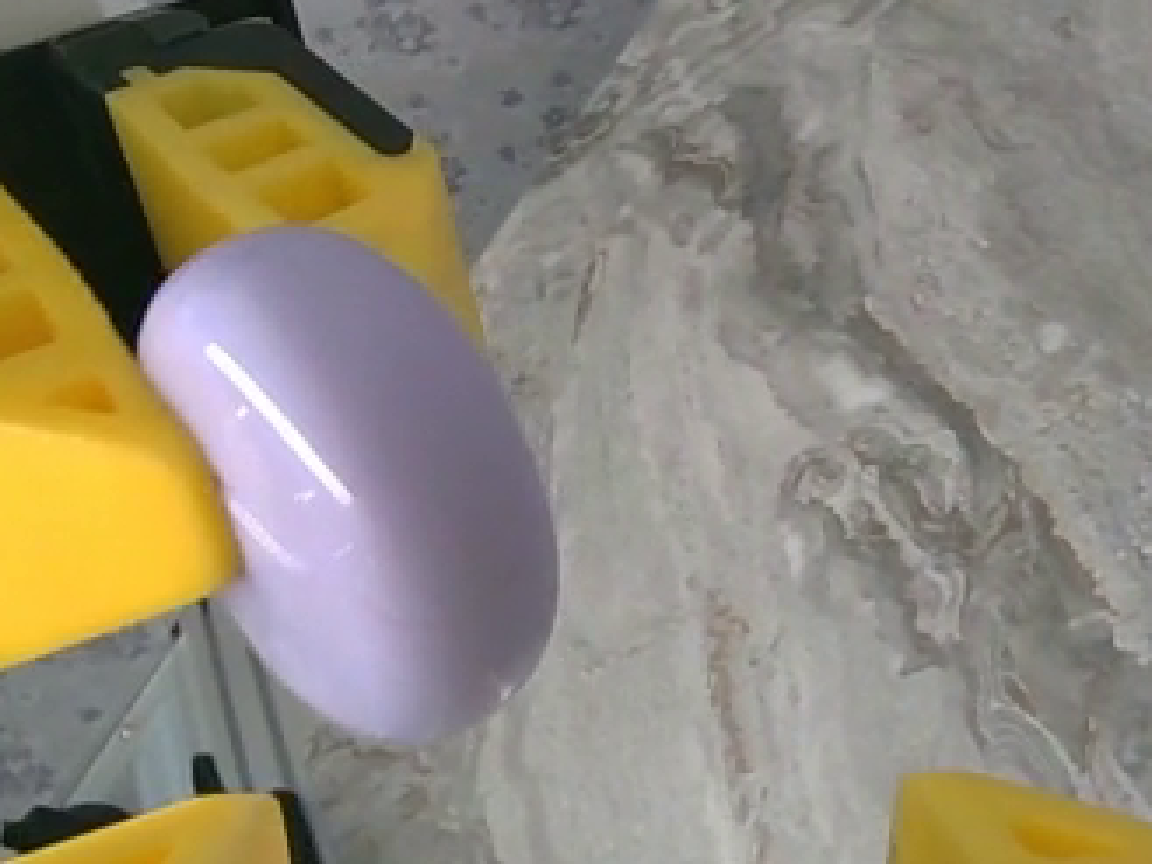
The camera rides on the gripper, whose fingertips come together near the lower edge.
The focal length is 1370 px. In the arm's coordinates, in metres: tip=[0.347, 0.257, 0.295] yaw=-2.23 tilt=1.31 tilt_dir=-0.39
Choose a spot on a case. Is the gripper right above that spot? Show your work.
Case: at (365, 484)
Going straight down, the gripper lands: below the image
Offset right in the image ~ -0.005 m
Offset up in the image ~ 0.024 m
Image right, in the arm's axes = (cos(yaw), sin(yaw)) = (cos(-2.23), sin(-2.23)) = (-0.612, -0.790)
Image up, in the arm's axes = (-sin(yaw), cos(yaw)) = (0.790, -0.612)
Move = offset right * image right + offset up * image up = -0.005 * (-0.612, -0.790) + 0.024 * (0.790, -0.612) = (0.022, -0.011) m
Goal = tip + move = (0.347, 0.257) + (0.022, -0.011) = (0.369, 0.246) m
Distance to move = sqrt(0.022**2 + (-0.011)**2) = 0.025 m
Lined up (within 0.02 m)? 0.025 >= 0.02, so no
